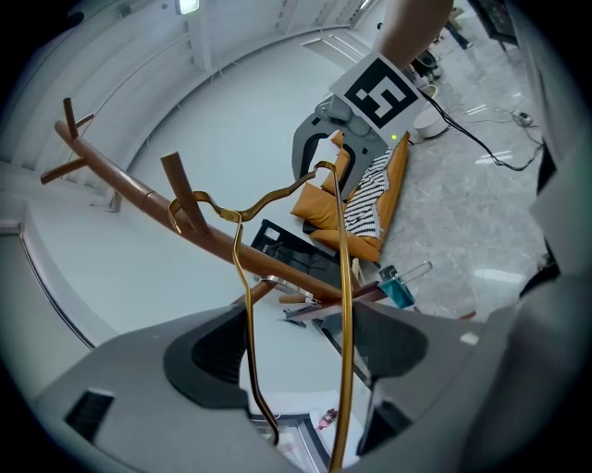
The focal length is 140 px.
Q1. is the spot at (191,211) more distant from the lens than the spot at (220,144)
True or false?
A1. false

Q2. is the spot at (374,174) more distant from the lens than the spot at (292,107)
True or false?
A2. false

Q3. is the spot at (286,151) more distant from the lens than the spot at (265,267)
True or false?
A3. true

